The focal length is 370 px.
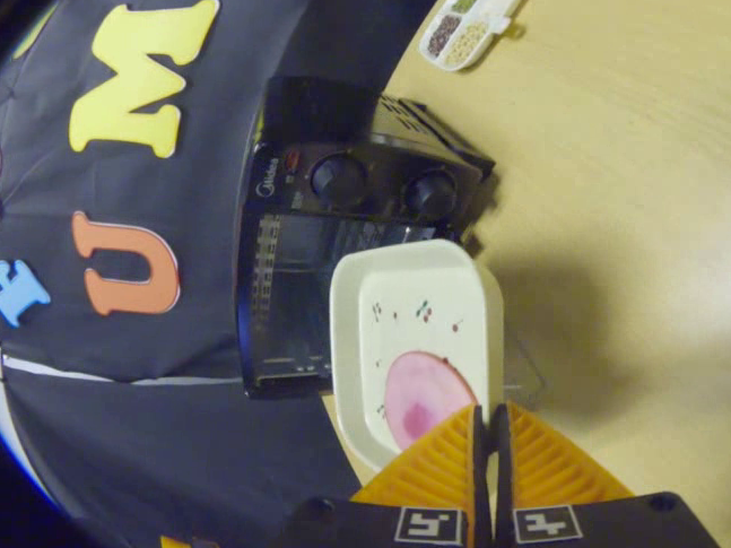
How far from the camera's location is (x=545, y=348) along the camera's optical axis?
0.244m

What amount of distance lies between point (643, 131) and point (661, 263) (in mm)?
98

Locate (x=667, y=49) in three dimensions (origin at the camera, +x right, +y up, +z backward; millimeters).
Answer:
(176, 172, -127)

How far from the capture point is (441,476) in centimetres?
9.2

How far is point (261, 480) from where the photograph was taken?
95.9 centimetres

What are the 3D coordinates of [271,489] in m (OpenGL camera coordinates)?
(-0.381, -0.779, -0.971)

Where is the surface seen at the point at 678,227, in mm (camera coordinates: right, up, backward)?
(169, 30, -144)

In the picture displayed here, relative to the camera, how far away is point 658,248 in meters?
0.157

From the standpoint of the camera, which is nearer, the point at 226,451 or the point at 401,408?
the point at 401,408

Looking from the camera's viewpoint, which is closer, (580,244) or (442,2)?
(580,244)

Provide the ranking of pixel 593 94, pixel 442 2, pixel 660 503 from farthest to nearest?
1. pixel 442 2
2. pixel 593 94
3. pixel 660 503

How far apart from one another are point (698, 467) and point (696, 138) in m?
0.231

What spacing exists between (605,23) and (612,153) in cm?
13.4

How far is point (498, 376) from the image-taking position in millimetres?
135

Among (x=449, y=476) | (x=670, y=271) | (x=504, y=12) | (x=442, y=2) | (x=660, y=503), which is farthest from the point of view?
(x=442, y=2)

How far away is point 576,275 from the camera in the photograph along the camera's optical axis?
0.709 feet

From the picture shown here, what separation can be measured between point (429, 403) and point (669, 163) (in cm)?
20.7

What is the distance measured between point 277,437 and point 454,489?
3.322ft

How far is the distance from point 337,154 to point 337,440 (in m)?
0.973

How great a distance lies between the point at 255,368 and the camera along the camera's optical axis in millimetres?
404

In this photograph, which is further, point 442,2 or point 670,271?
point 442,2

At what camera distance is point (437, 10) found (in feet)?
1.294

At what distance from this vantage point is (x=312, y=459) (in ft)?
3.180
